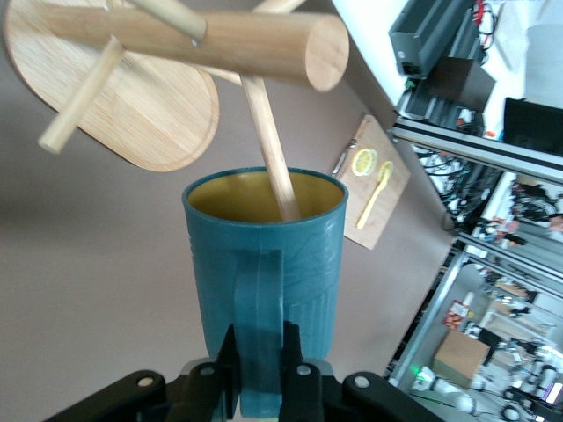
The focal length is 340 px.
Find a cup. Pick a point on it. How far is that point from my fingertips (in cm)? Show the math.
Where the fingertips would meet: pixel (262, 343), depth: about 16.4 cm
Cup: pixel (266, 270), depth: about 13.1 cm
Forward = object depth - fingertip depth = 13.1 - 16.4 = -3.3 cm
Right of the fingertips: about 0.4 cm
Down from the fingertips: about -4.1 cm
Distance = sqrt(forward^2 + right^2 + down^2) = sqrt((-3.3)^2 + 0.4^2 + (-4.1)^2) = 5.3 cm
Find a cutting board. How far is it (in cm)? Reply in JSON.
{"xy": [370, 136], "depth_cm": 69.2}
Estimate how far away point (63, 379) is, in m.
0.422
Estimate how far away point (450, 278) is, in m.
2.066
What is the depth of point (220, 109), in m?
0.435
